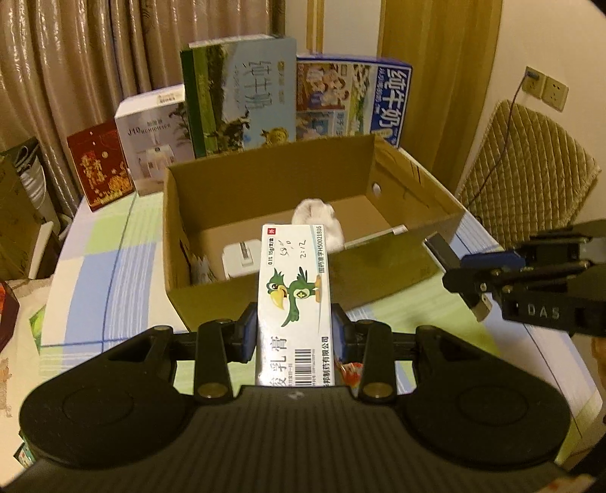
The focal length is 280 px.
- If I'm looking through this camera, how far away is the parrot-printed ointment box at column 293, row 288?
[a] 27 centimeters
[b] 14 centimeters
- b
- Give me the range from the camera to the open carton at column 398, row 265.
[a] 32 centimeters
[b] 56 centimeters
[c] 18 centimeters
- a
- Tell me how far into the scene the spot at pixel column 339, row 156 sits, measured from the camera.
[a] 12 centimeters
[b] 45 centimeters
[c] 86 centimeters
[d] 24 centimeters
- b
- What's the camera depth reading for the spot at pixel column 192, row 135?
[a] 20 centimeters
[b] 47 centimeters
[c] 30 centimeters
[d] 73 centimeters
- b
- depth check: the spot at pixel column 310, row 365 vs the spot at pixel column 268, row 149, which is farther
[a] the spot at pixel column 310, row 365
[b] the spot at pixel column 268, row 149
- b
- From this vantage point, how far off is the spot at pixel column 358, row 61?
[a] 50 centimeters
[b] 109 centimeters
- a
- Checking: how far is the parrot-printed ointment box at column 293, row 288 from the open carton at column 398, row 265?
[a] 38 centimeters
[b] 22 centimeters
- b
- Out of the spot at pixel column 314, row 349 and the spot at pixel column 178, row 430, which one is the farther away?
[a] the spot at pixel column 314, row 349
[b] the spot at pixel column 178, row 430
- a
